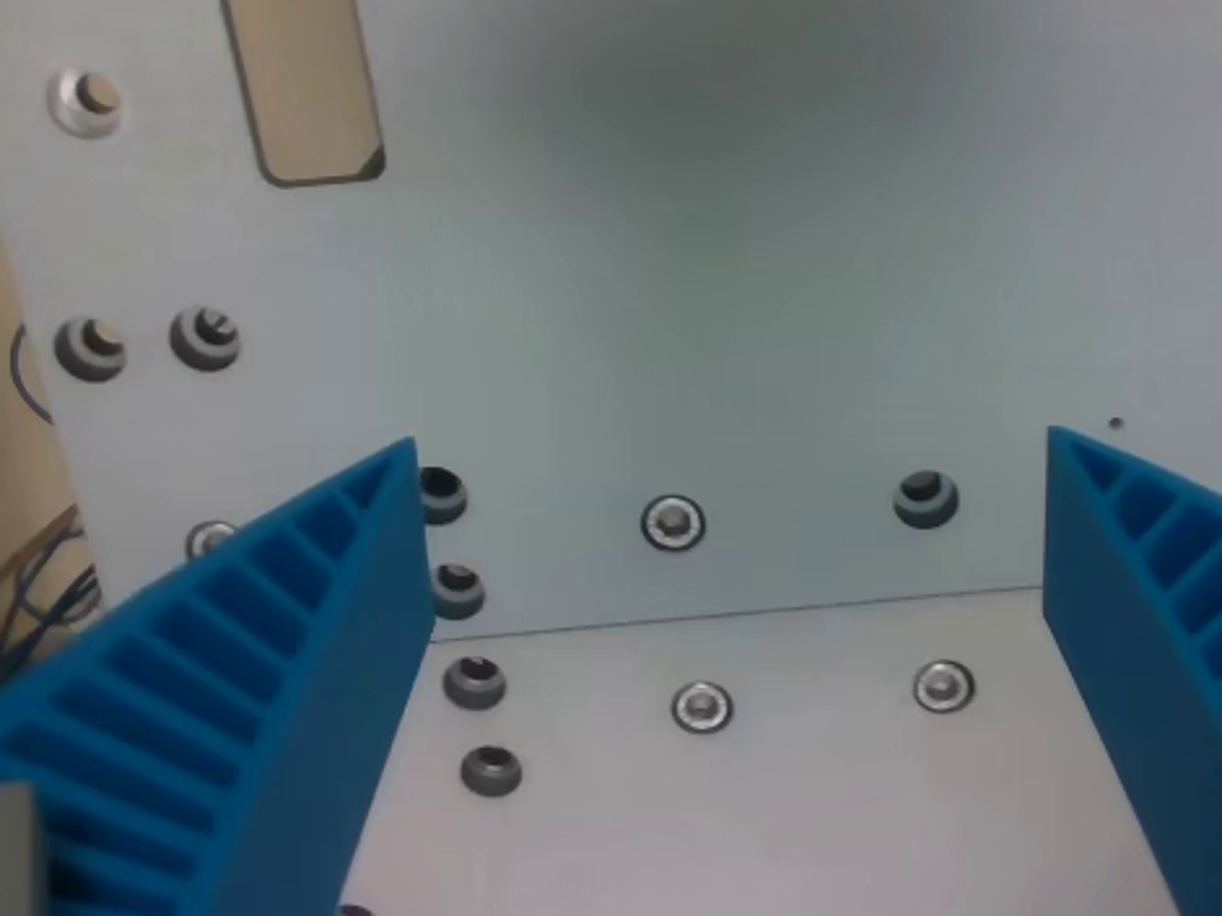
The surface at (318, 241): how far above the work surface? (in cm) Around 0.0 centimeters.
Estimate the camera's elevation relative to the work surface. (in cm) Around 38.4 centimeters.
